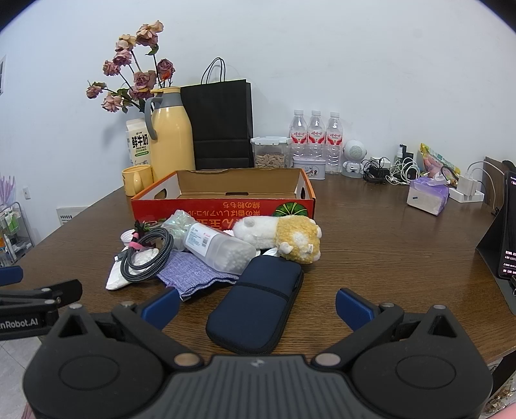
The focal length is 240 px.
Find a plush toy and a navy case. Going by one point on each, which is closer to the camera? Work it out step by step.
Plush toy: at (296, 234), depth ≈ 28.0 cm
Navy case: at (248, 322), depth ≈ 21.3 cm
Compare the depths: 21.3 < 28.0
Closer to the camera: navy case
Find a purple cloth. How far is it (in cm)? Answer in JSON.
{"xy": [185, 272], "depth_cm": 27.6}
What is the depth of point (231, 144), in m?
0.73
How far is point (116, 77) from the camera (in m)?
0.73
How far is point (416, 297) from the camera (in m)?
0.26
